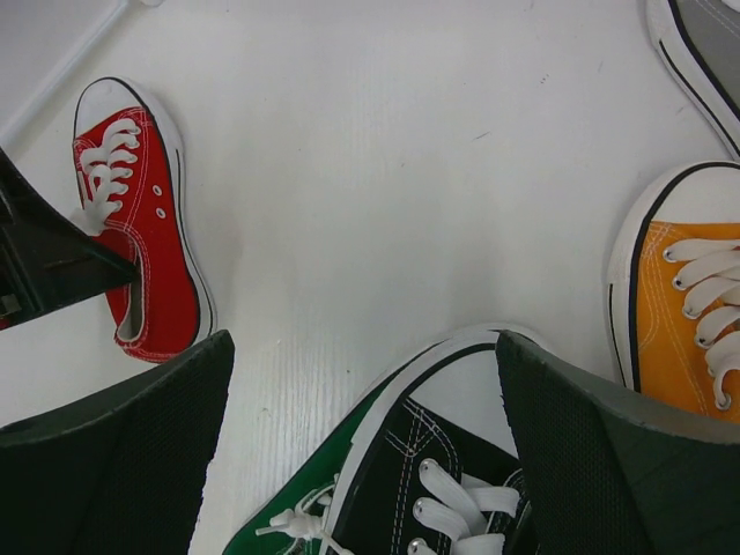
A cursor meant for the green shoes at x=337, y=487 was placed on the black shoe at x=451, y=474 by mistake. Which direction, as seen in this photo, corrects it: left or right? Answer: Left.
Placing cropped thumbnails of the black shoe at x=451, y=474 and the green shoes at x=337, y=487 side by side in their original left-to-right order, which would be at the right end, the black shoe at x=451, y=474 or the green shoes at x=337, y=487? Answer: The black shoe.
